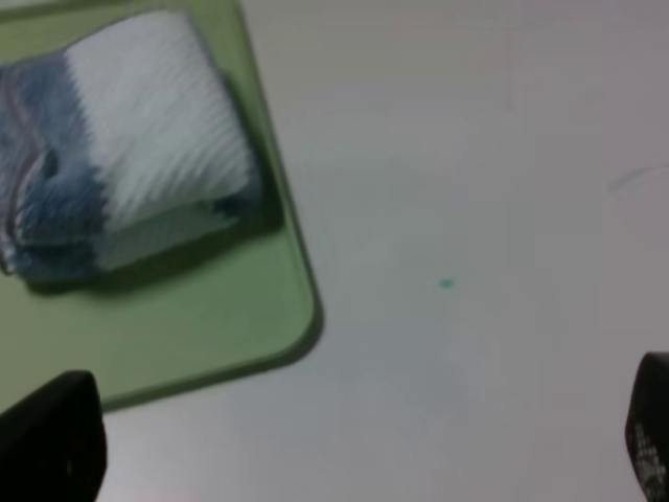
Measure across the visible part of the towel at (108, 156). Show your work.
Real size ≈ 14.6 cm
Endpoints: (68, 46), (145, 256)
Size in pixels = √((145 − 68)² + (256 − 46)²) = 224 px
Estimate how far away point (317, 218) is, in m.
0.43
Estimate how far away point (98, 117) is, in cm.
37.8
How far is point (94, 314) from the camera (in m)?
0.40
